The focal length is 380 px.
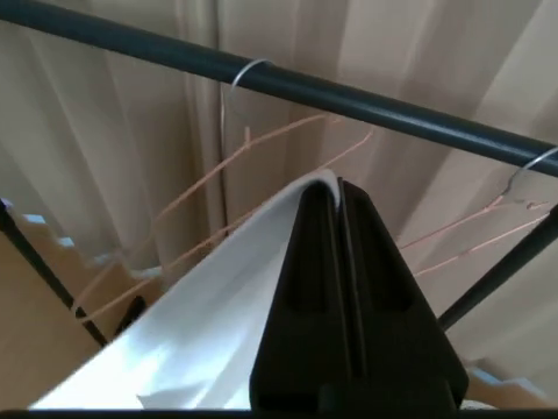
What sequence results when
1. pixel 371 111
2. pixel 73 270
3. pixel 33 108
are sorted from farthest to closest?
pixel 73 270 > pixel 33 108 > pixel 371 111

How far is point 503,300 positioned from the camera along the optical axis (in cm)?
91.2

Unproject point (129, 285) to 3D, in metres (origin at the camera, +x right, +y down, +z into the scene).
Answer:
(-0.552, 0.284, 1.461)

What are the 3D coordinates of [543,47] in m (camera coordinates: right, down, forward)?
(0.337, -0.207, 0.458)

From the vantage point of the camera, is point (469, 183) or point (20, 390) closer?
point (469, 183)

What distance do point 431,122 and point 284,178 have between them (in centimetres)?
57.5

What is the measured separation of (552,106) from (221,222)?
0.703 metres

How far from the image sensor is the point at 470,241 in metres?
0.803

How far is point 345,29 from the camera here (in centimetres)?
51.8

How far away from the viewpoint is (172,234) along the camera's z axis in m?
1.110

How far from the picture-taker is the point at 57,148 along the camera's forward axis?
3.356 ft

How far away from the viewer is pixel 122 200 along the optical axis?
1093mm

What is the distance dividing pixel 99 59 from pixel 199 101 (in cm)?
20.8

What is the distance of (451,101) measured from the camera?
54.3 cm

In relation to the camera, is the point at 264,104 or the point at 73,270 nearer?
the point at 264,104

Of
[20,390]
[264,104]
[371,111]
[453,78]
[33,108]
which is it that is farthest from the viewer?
[20,390]

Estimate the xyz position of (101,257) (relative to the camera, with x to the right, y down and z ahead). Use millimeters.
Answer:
(-675, 185, 1509)

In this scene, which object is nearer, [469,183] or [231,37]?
[231,37]

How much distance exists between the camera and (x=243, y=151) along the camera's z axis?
2.417 feet

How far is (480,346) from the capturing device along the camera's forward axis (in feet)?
3.726

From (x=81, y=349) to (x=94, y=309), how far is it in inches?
5.60

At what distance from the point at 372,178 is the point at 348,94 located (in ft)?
1.571

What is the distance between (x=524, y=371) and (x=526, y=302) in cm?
49.5
